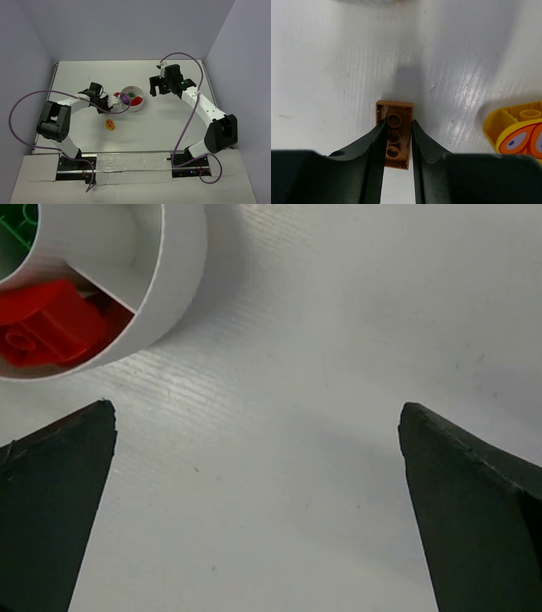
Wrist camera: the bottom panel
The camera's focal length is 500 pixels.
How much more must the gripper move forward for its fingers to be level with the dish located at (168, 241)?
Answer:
0.097 meters
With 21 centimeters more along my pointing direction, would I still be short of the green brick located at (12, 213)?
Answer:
No
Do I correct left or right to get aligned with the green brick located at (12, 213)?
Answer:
Left
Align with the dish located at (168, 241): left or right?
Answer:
Left
